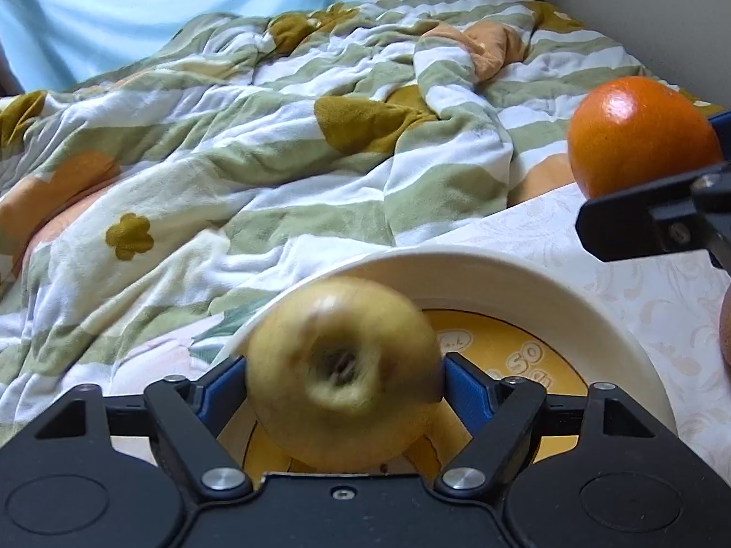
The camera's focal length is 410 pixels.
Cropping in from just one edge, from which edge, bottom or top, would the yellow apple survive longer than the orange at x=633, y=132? top
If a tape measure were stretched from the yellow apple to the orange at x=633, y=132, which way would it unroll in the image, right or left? right
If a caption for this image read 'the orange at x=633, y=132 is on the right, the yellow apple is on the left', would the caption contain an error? no
